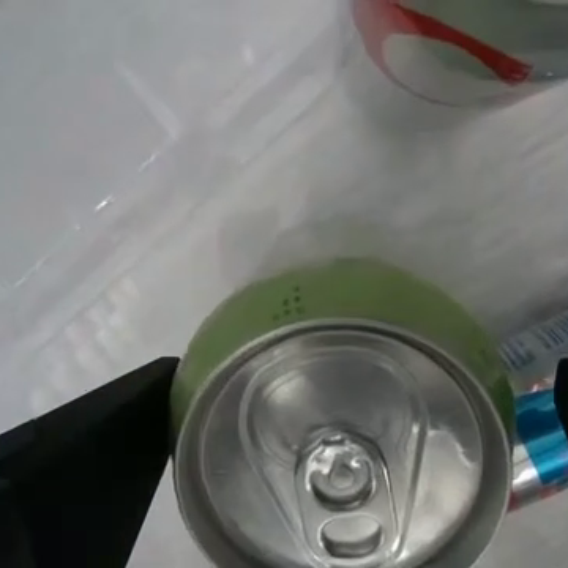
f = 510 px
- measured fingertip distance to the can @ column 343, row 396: 3 centimeters
